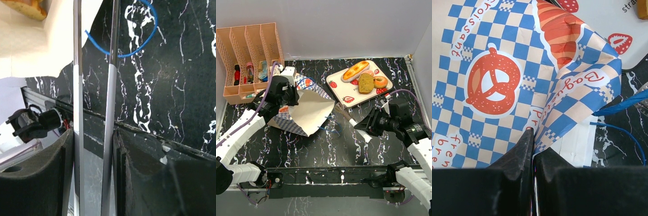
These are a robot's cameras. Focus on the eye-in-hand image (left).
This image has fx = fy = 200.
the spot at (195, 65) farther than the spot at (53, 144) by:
151 millimeters
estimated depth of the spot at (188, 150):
308 millimeters
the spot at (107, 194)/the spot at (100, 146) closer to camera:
the spot at (107, 194)
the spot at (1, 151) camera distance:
513 millimeters
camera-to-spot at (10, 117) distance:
526 millimeters
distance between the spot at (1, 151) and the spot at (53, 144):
487 millimeters
